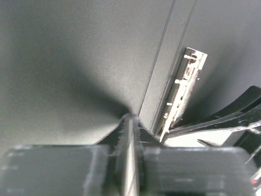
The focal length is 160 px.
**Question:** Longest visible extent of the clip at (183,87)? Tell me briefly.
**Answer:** 8.5 cm or so.

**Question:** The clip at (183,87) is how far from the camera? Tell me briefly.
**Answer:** Around 15.4 cm.

